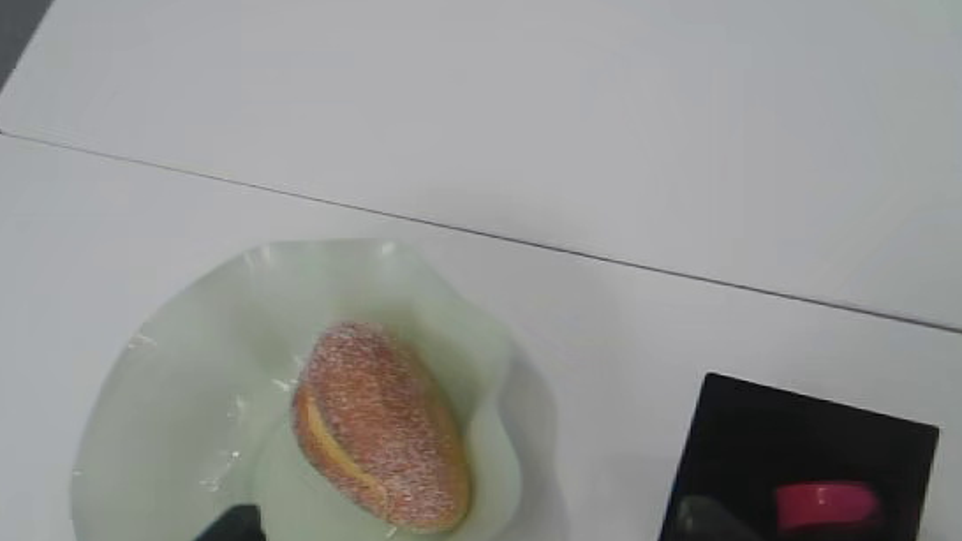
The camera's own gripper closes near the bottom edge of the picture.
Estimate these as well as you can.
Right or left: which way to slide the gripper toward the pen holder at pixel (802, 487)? right
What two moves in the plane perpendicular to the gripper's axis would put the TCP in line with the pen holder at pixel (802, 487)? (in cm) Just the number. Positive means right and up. (10.9, -8.1)
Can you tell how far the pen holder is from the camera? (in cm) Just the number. 27.3
